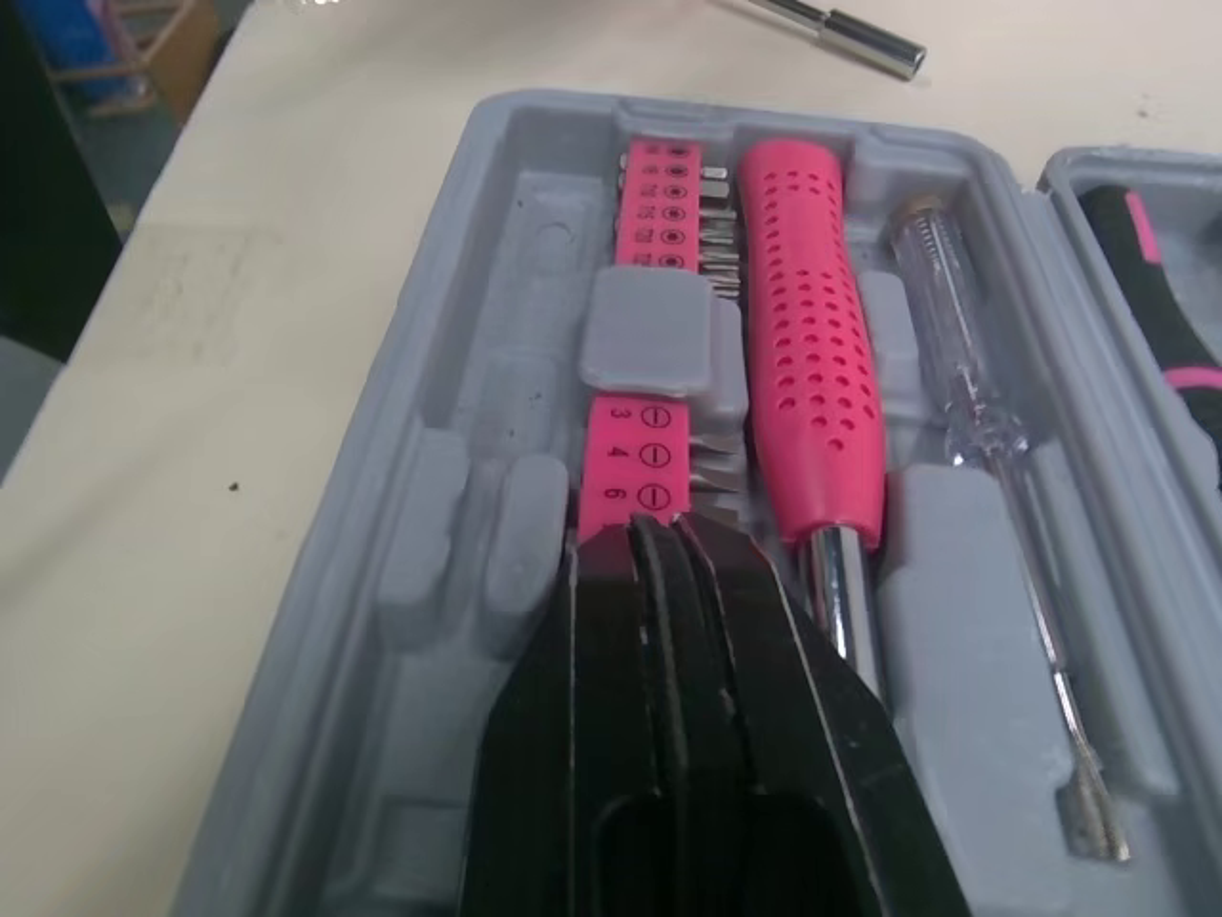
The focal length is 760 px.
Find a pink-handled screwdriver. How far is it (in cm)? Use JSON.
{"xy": [812, 365], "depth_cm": 12.3}
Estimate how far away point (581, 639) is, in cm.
6.9
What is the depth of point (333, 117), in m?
0.197
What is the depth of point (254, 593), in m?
0.115
